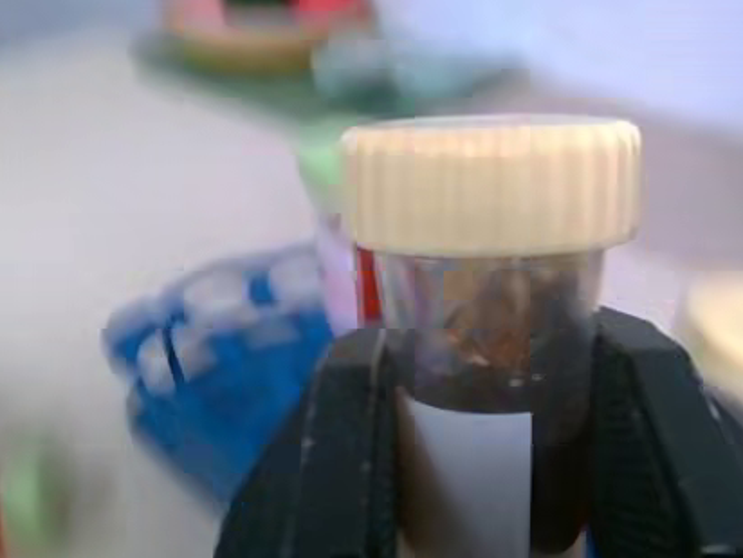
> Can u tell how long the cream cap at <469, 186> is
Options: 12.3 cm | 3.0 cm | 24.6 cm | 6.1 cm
3.0 cm
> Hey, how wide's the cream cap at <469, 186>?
1.4 cm
